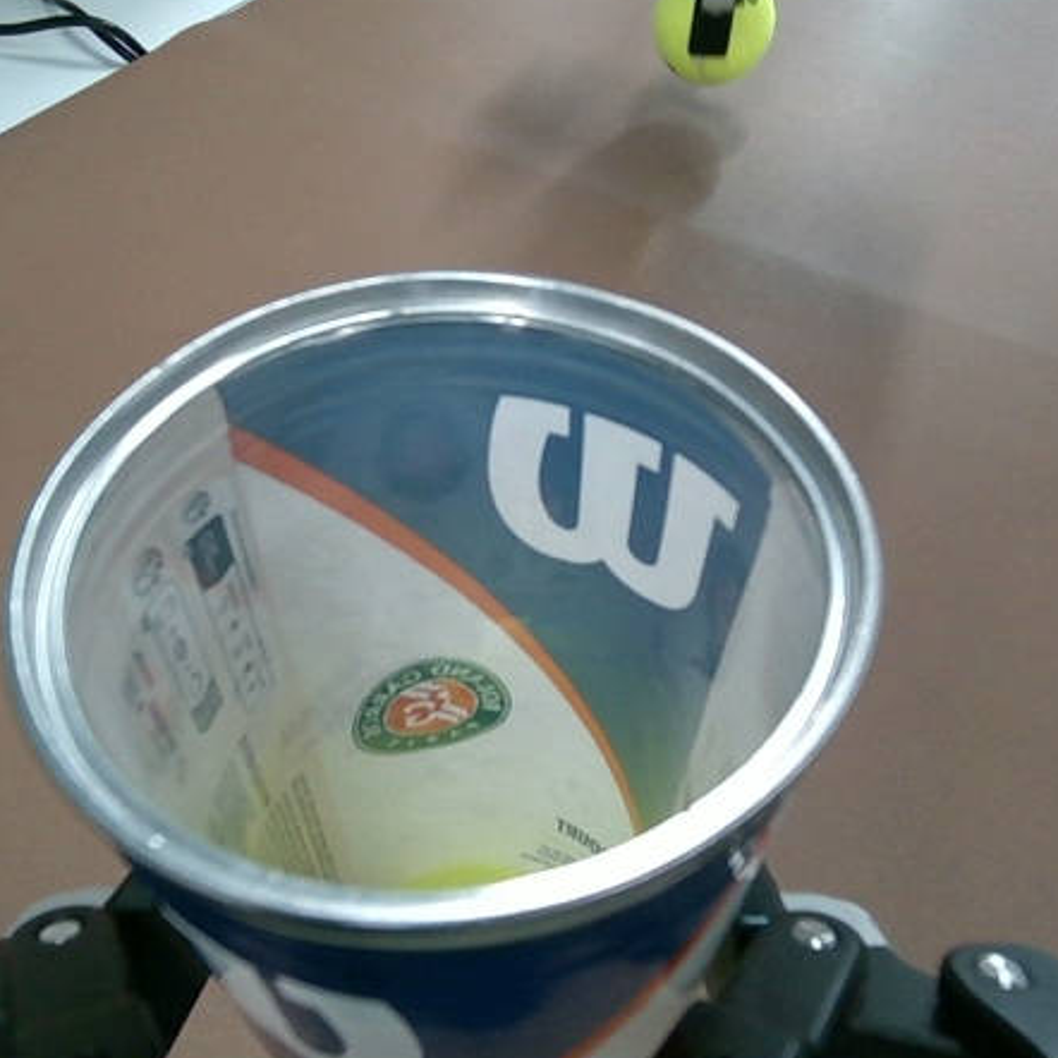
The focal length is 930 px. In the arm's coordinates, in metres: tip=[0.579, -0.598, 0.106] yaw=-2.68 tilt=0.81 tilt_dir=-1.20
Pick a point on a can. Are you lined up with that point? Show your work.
Can: pixel (611, 501)
Where the gripper would land, going straight down: (451, 1008)
Gap right in the image ~ 0.019 m
Gap up in the image ~ 0.032 m
Image right, in the arm's axes = (cos(yaw), sin(yaw)) = (cos(-2.68), sin(-2.68)) = (-0.895, -0.445)
Image up, in the arm's axes = (-sin(yaw), cos(yaw)) = (0.445, -0.895)
Move = gap right * image right + gap up * image up = 0.019 * (-0.895, -0.445) + 0.032 * (0.445, -0.895) = (-0.003, -0.037) m
New position = tip + move = (0.579, -0.598) + (-0.003, -0.037) = (0.576, -0.635) m
Length of the move = sqrt((-0.003)**2 + (-0.037)**2) = 0.037 m
Lined up (within 0.02 m)? 0.037 >= 0.02, so no
